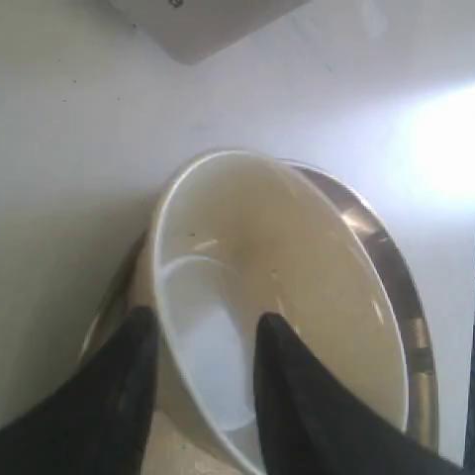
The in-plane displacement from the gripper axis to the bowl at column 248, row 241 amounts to 2.1 cm right and 2.0 cm down.
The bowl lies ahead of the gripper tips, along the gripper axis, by 11.2 cm.
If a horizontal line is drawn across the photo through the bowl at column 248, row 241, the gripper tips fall below it.
